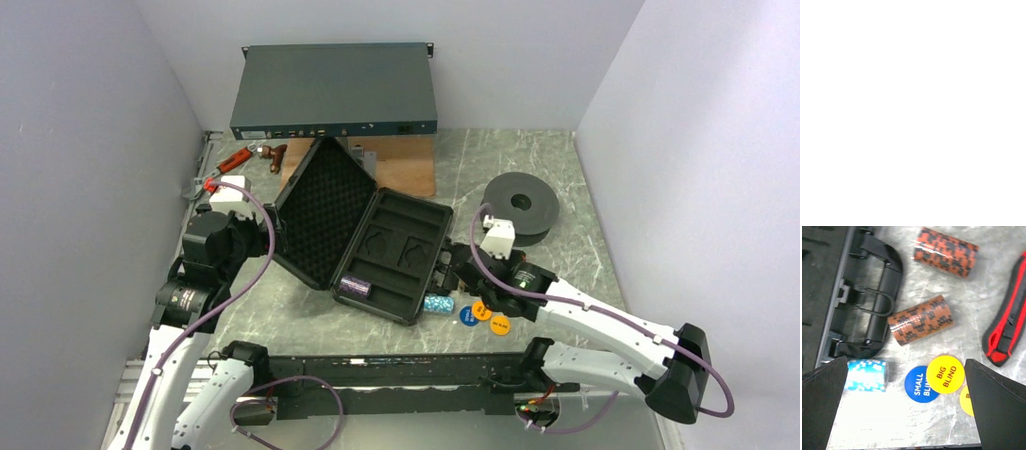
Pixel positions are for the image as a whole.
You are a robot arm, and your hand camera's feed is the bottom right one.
[request] What's the fingertip-to-target distance if the target is the teal roll @ (867,374)?
[reply] 0.099 m.
[request] Give the horizontal offset in the image from the fingertips to the flat blue disc @ (921,384).
[reply] Right by 0.017 m.
[request] Does the TCP fall short of the yellow disc @ (946,373) after 0.1 m along its heading? Write 1 for yes and 0 for no.
[reply] 0
[request] Does the red-and-black knife @ (1015,301) sit on the left-hand side of the gripper in this picture? Write 1 for yes and 0 for no.
[reply] 0
[request] Side of the yellow disc @ (946,373) with respect to the end effector: left or right?
[reply] Right.
